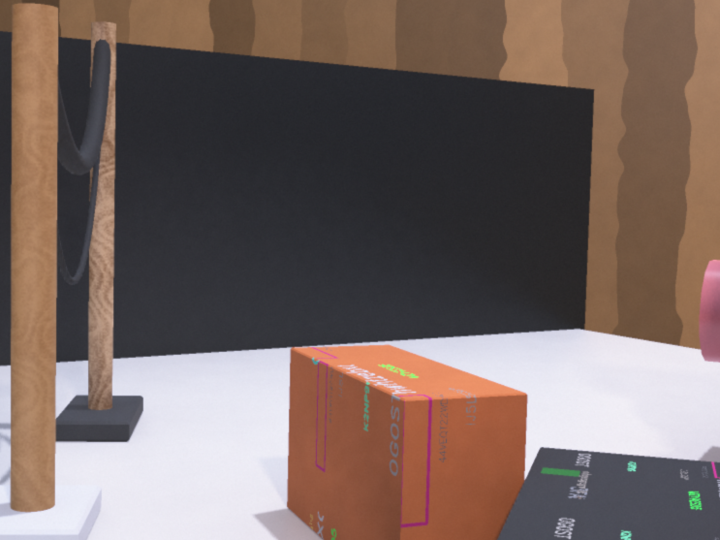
<question>How far off is the box near (401, 452) from whoever took this picture? Reply in plain English.</question>
<answer>The range from the camera to the box near (401, 452) is 47.9 cm.</answer>
<question>How far off is the point at (214, 202) from whoever took this picture? Reply in plain English.</question>
<answer>The range from the camera to the point at (214, 202) is 120.6 cm.</answer>
<question>How far off is the point at (651, 298) from whoever took this picture? Reply in plain English.</question>
<answer>The range from the camera to the point at (651, 298) is 271.4 cm.</answer>
<question>How far off is the point at (482, 536) from whoever took this picture? Reply in plain English.</question>
<answer>The range from the camera to the point at (482, 536) is 49.6 cm.</answer>
<question>How far off is the point at (493, 401) from whoever took this picture? Reply in plain English.</question>
<answer>The range from the camera to the point at (493, 401) is 49.3 cm.</answer>
<question>How far off is the point at (589, 443) from whoever took this picture? Reply in plain English.</question>
<answer>The range from the camera to the point at (589, 443) is 81.7 cm.</answer>
<question>Roughly how far is the box near (401, 452) from the point at (651, 298) in the actual scene? Reply in plain English.</question>
<answer>Going straight from the box near (401, 452) to the point at (651, 298) covers 234.6 cm.</answer>
<question>What's the camera depth reading for the point at (394, 364)? Reply in plain English.</question>
<answer>The point at (394, 364) appears at a camera distance of 57.3 cm.</answer>
